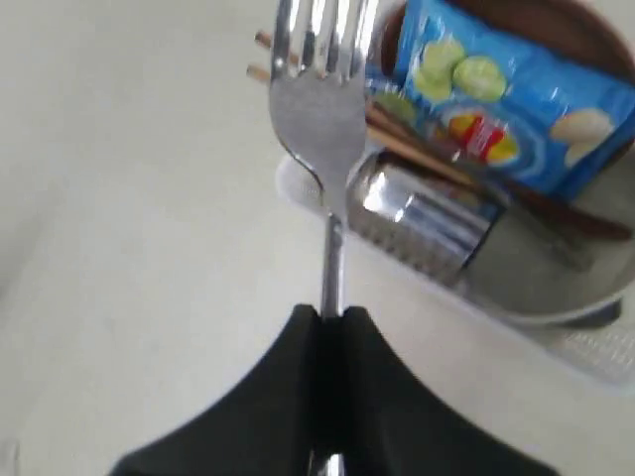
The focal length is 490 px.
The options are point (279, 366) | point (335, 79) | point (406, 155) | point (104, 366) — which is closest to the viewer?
point (279, 366)

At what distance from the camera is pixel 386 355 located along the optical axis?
0.092 meters

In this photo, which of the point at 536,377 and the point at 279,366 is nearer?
the point at 279,366

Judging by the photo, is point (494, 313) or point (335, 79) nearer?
point (335, 79)

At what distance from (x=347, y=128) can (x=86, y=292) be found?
0.325m

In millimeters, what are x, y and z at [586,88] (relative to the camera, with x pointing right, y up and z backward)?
(123, 59, -224)

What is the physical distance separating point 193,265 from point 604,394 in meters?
0.297

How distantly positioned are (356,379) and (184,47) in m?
0.366

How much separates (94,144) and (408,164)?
10.02 inches

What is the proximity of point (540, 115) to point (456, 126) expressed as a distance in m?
0.052

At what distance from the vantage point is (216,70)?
0.386 metres

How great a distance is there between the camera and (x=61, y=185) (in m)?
0.395

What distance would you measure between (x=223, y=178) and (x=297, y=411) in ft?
1.041

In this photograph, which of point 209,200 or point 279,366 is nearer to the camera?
point 279,366

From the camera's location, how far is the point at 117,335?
37.5 cm

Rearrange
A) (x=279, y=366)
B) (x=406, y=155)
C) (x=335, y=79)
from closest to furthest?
1. (x=279, y=366)
2. (x=335, y=79)
3. (x=406, y=155)

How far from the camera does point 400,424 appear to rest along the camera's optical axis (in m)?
0.068

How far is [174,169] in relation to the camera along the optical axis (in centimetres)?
38.2

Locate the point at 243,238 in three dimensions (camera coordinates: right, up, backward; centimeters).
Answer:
(-5.5, -1.5, -36.9)

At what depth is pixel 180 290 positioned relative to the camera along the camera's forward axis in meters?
0.371

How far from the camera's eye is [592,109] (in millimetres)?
225

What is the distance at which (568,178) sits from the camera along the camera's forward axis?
0.272 meters

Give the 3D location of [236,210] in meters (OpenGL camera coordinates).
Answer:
(-0.061, 0.006, -0.371)
